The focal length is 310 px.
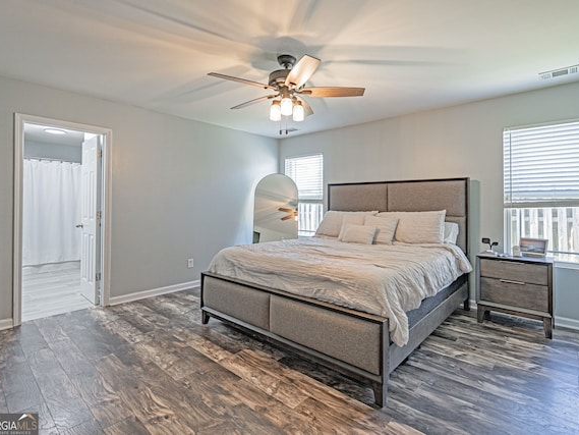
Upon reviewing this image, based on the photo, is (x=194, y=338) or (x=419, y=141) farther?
(x=419, y=141)

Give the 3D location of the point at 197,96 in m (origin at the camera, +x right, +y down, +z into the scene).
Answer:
(-1.08, -1.44, 3.68)

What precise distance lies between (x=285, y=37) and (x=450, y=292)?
2881mm

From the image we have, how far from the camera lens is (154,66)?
291cm

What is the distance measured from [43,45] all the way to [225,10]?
165 cm

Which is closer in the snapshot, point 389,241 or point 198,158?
point 389,241

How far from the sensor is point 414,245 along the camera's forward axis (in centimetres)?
354

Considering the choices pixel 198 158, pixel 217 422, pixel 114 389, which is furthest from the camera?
pixel 198 158

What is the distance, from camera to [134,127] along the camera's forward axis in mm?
4147

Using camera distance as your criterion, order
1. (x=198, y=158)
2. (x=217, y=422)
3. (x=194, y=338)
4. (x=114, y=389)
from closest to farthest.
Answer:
(x=217, y=422), (x=114, y=389), (x=194, y=338), (x=198, y=158)

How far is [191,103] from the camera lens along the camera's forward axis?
3949mm

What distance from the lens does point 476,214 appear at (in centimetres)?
375

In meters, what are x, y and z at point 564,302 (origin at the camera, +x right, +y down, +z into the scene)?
(2.92, 0.90, 3.16)

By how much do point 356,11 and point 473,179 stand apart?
2.70 meters

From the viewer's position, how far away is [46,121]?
345 cm

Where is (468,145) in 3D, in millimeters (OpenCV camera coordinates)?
(2266, -913, 3805)

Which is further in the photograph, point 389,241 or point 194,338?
point 389,241

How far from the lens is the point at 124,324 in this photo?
11.0 feet

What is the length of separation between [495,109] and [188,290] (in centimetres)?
474

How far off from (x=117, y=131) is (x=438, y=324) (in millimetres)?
4310

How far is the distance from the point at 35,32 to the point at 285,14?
6.23 ft

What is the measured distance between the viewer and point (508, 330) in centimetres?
306

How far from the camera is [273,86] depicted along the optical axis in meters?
2.63
